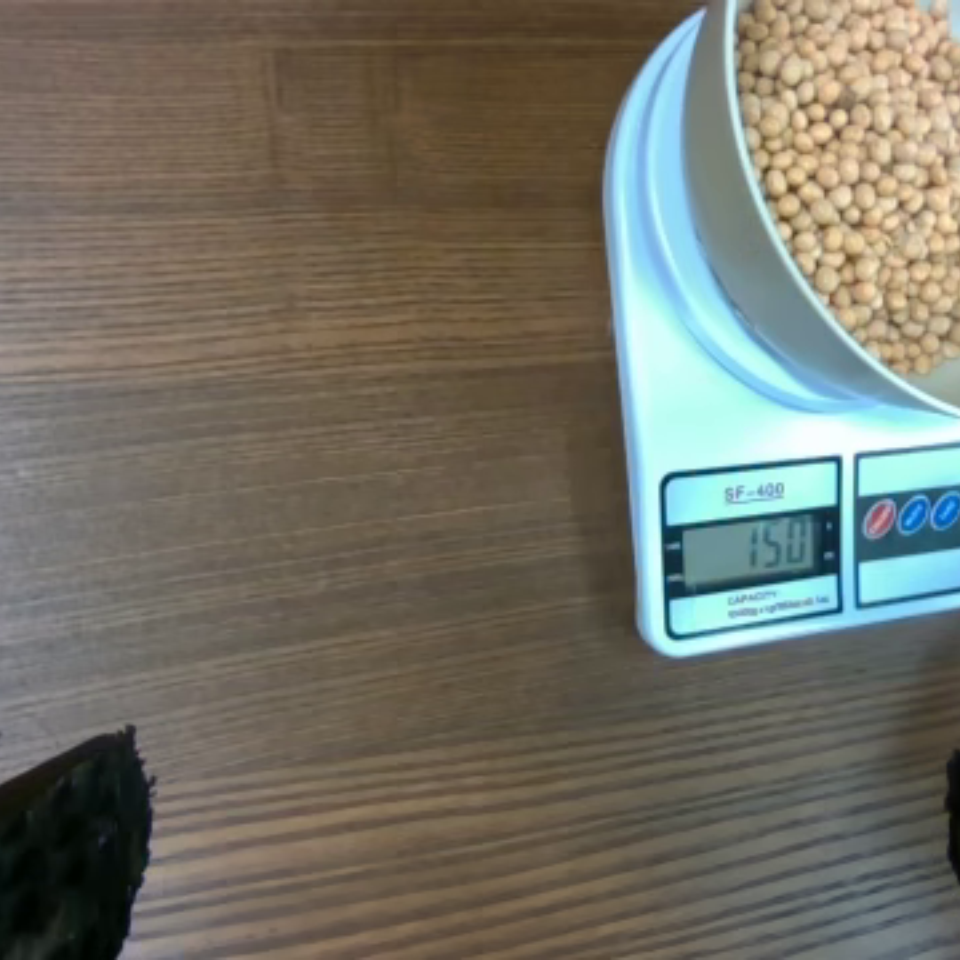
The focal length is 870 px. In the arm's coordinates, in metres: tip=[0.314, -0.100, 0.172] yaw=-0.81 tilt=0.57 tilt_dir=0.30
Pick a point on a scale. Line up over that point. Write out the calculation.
Scale: pixel (812, 545)
Spot straight below the gripper: (405, 613)
Gap right in the image: about 0.135 m
Gap up in the image: about 0.022 m
Image right, in the arm's axes = (cos(yaw), sin(yaw)) = (cos(-0.81), sin(-0.81)) = (0.689, -0.724)
Image up, in the arm's axes = (-sin(yaw), cos(yaw)) = (0.724, 0.689)
Move = gap right * image right + gap up * image up = 0.135 * (0.689, -0.724) + 0.022 * (0.724, 0.689) = (0.109, -0.083) m
New position = tip + move = (0.314, -0.100) + (0.109, -0.083) = (0.423, -0.183) m
Distance to move = sqrt(0.109^2 + (-0.083)^2) = 0.137 m
Lined up before the move (within 0.02 m)? 0.137 >= 0.02, so no
